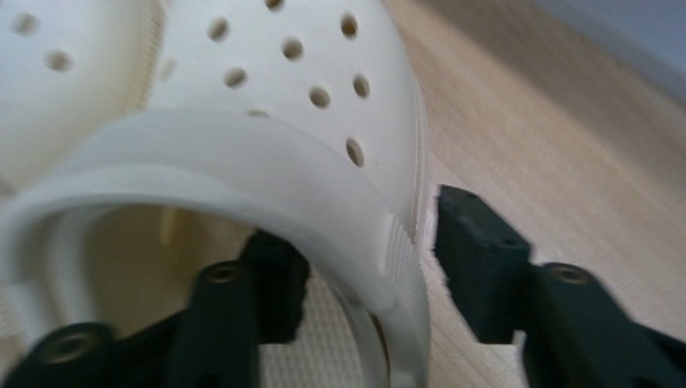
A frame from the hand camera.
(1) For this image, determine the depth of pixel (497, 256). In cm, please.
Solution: 7.1
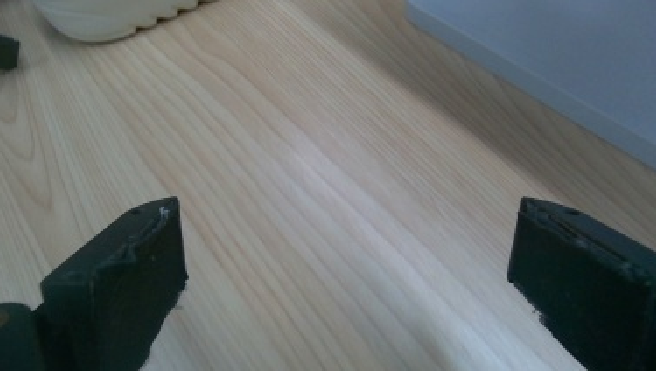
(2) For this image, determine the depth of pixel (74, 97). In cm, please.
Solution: 24.1
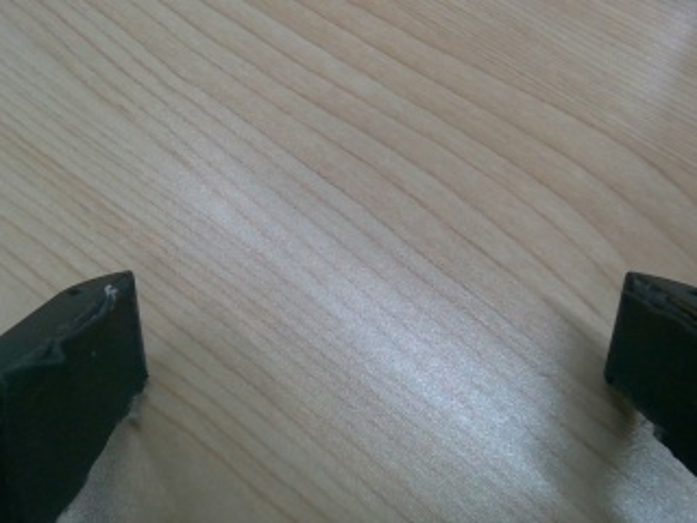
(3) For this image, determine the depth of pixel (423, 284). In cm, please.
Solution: 10.9
